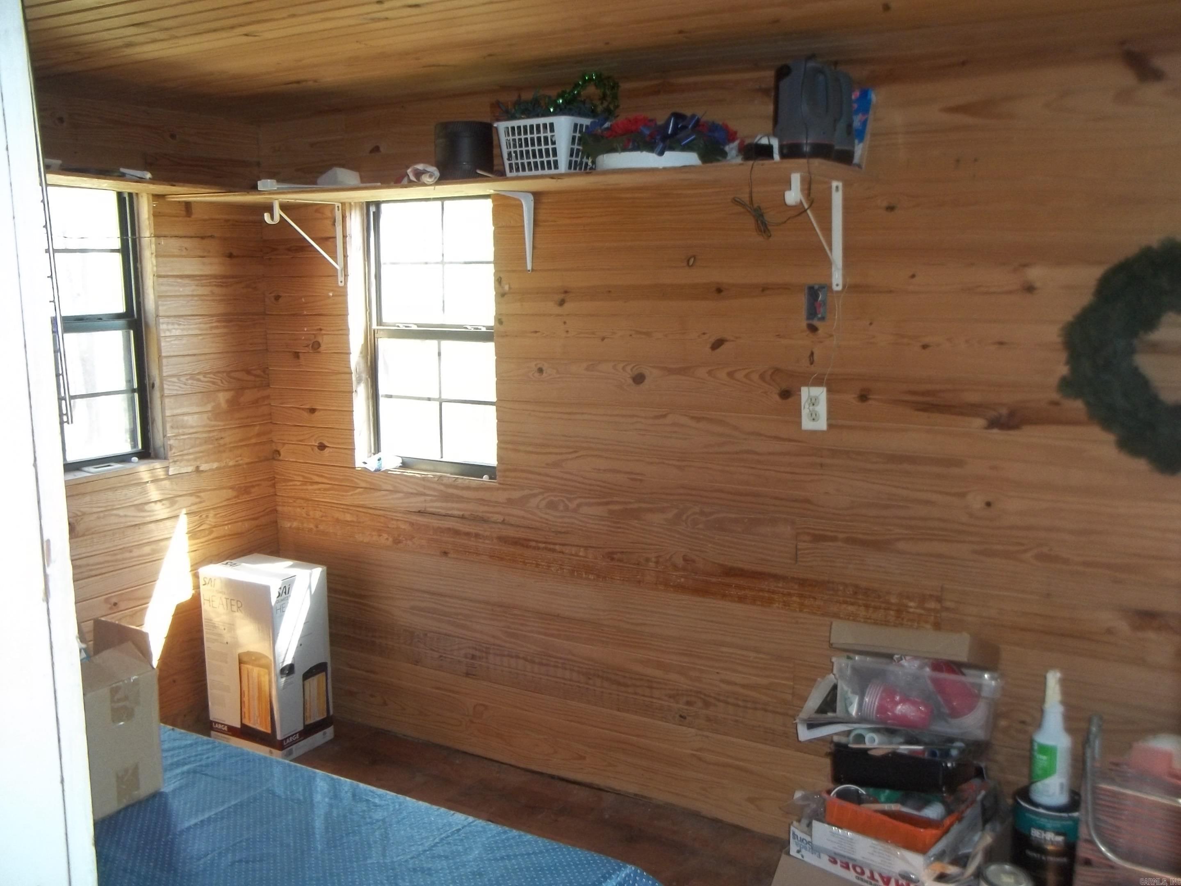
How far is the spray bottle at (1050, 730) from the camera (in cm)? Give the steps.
Endpoints: (1054, 669), (1049, 807)
Actual size ≈ 24.8 cm
Size in the image = √((1054 − 1049)² + (807 − 669)²) = 138 px
Focal length ≈ 1120 px
Distance from the camera = focal length × actual size / size in the image = 1120 × 24.8 / 138 = 201.3 cm
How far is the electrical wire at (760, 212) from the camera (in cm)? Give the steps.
Endpoints: (750, 165), (806, 212)
Actual size ≈ 16.4 cm
Size in the image = √((806 − 750)² + (212 − 165)²) = 73 px
Distance from the camera = focal length × actual size / size in the image = 1120 × 16.4 / 73 = 251.6 cm
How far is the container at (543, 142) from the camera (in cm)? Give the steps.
Endpoints: (494, 126), (592, 119)
Actual size ≈ 25.8 cm
Size in the image = √((592 − 494)² + (126 − 119)²) = 98 px
Distance from the camera = focal length × actual size / size in the image = 1120 × 25.8 / 98 = 294.9 cm
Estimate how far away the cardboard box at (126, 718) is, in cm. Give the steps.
Endpoints: (99, 619), (113, 813)
Actual size ≈ 32.2 cm
Size in the image = √((113 − 99)² + (813 − 619)²) = 195 px
Distance from the camera = focal length × actual size / size in the image = 1120 × 32.2 / 195 = 184.9 cm
